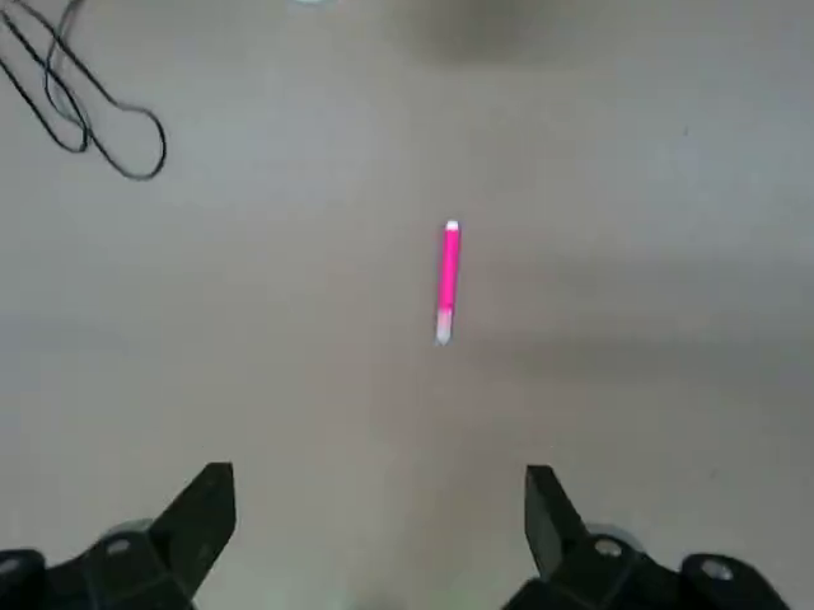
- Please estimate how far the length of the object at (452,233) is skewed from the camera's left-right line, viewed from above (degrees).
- 86°
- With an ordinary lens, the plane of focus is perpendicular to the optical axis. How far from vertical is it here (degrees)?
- 78°
